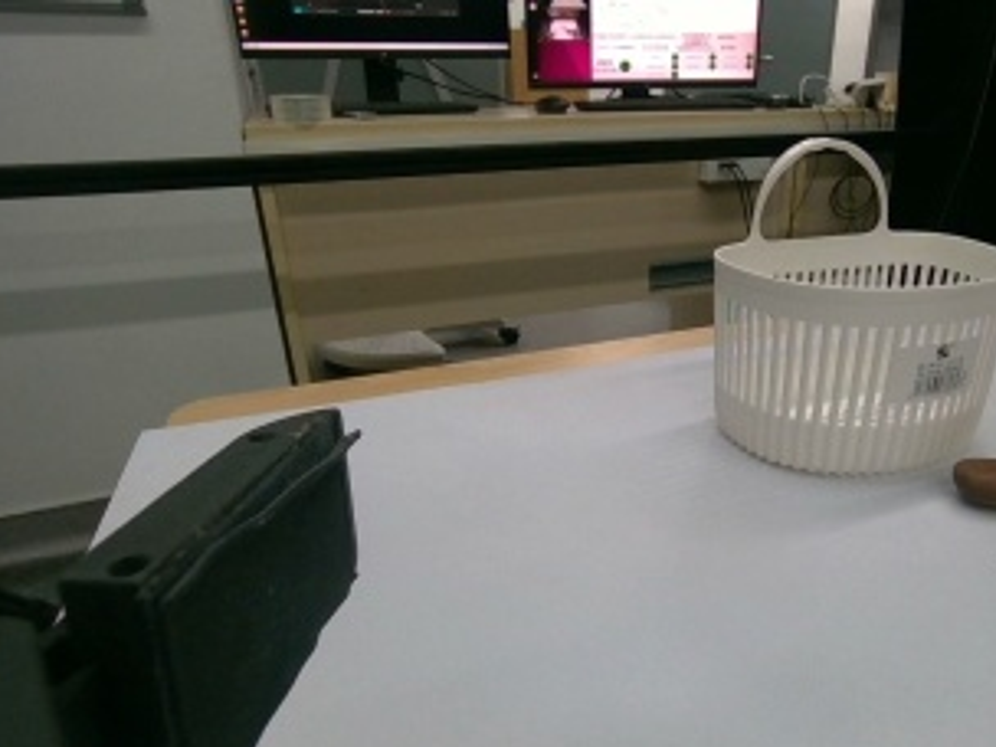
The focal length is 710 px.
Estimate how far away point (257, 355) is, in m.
1.369
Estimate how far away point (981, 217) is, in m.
1.341
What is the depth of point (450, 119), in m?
1.395
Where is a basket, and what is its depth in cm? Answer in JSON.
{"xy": [860, 319], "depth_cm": 32.1}
